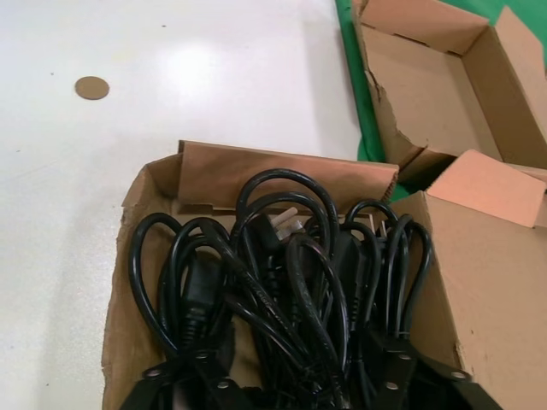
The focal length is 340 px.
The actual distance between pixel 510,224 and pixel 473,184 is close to 84 mm.
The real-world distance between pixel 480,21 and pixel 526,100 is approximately 133 mm.
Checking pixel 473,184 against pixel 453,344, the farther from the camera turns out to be pixel 473,184.
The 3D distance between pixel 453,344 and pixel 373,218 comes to 112 mm.
